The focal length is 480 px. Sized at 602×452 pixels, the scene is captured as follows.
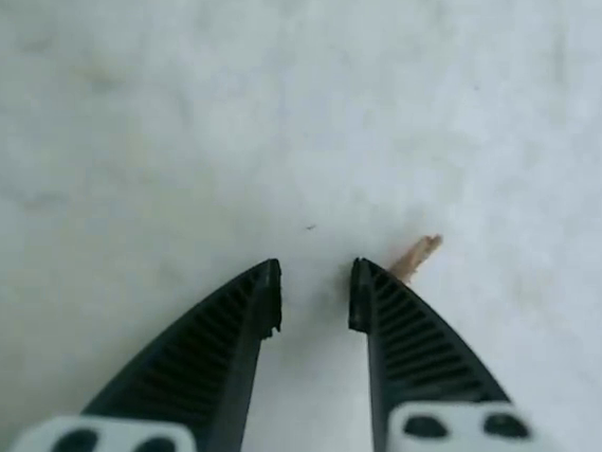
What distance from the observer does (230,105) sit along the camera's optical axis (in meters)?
0.135

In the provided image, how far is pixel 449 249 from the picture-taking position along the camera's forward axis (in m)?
0.134

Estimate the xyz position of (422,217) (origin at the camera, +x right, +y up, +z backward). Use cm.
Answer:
(3.5, 0.2, -13.4)

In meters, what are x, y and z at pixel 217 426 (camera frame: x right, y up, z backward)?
(-0.014, -0.035, -0.084)

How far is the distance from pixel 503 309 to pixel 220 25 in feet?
0.371

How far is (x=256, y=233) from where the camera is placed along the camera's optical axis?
13.5cm

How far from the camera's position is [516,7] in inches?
5.19

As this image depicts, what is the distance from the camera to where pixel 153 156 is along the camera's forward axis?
0.136 meters

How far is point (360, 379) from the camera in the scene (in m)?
0.137

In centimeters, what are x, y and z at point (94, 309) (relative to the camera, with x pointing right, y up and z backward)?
(-5.7, -2.3, -13.7)

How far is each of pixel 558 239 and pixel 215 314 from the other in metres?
0.097

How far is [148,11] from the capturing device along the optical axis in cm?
13.5

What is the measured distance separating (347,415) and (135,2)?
0.130 metres

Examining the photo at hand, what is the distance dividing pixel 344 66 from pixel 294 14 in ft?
0.066

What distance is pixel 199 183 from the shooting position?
13.5cm

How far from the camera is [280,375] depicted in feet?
0.449

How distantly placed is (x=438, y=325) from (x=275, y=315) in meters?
0.045

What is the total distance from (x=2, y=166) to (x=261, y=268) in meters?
0.078
